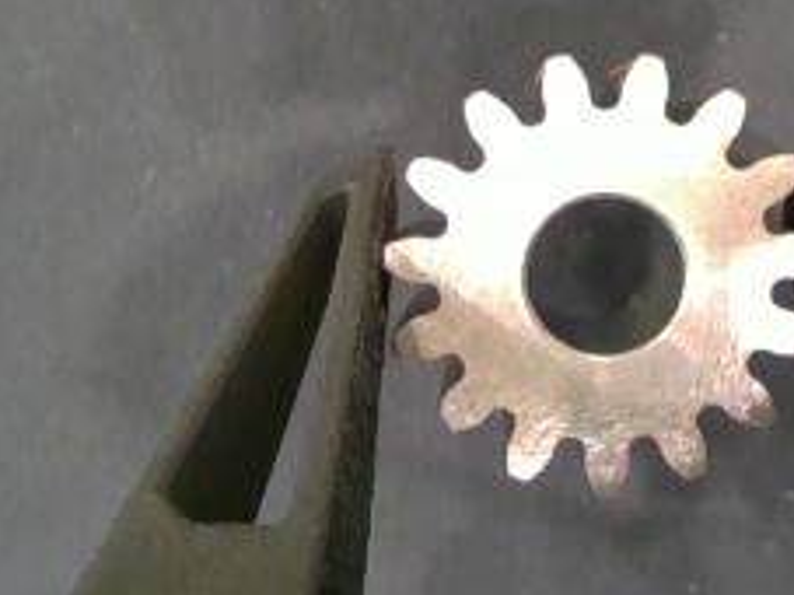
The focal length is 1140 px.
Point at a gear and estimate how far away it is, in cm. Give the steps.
Location: (589, 155)
Opposite edges: (562, 56), (641, 437)
Apparent size = √((641 - 562)² + (437 - 56)²) = 389 px
Actual size ≈ 3.8 cm
Distance = focal length × actual size / apparent size = 1140 × 3.8 / 389 = 11.1 cm
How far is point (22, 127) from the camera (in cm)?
15.7
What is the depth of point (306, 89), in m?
0.16
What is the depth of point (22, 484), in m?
0.17
